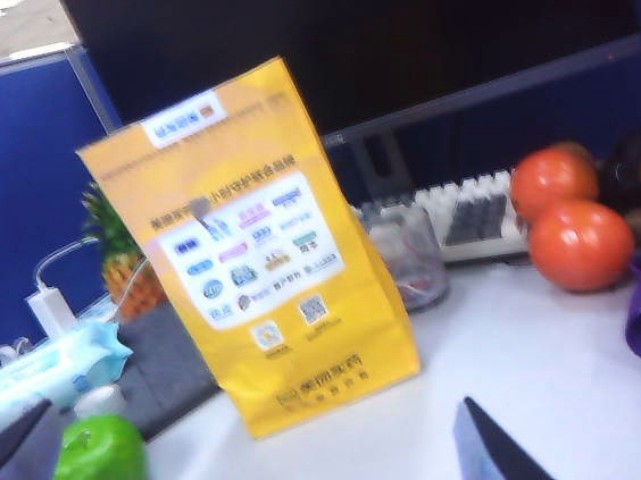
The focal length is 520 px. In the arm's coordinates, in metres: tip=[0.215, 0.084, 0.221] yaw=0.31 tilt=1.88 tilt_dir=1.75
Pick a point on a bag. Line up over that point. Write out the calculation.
Bag: at (221, 184)
Going straight down, the gripper lands: below the picture
Offset right in the picture ≈ -0.056 m
Offset up in the picture ≈ 0.276 m
Picture right, in the arm's axes = (cos(yaw), sin(yaw)) = (cos(0.31), sin(0.31)) = (0.952, 0.305)
Picture up, in the arm's axes = (-sin(yaw), cos(yaw)) = (-0.305, 0.952)
Move = offset right * picture right + offset up * picture up = -0.056 * (0.952, 0.305) + 0.276 * (-0.305, 0.952) = (-0.137, 0.246) m
New position = tip + move = (0.215, 0.084) + (-0.137, 0.246) = (0.078, 0.330) m
Length of the move = sqrt((-0.137)^2 + 0.246^2) = 0.282 m
Lined up before the move (within 0.02 m)? 0.282 >= 0.02, so no
